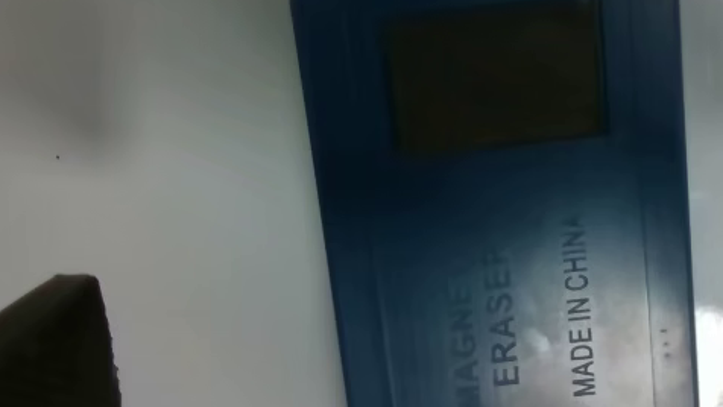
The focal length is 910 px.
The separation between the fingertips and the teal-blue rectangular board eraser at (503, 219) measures 20 mm.
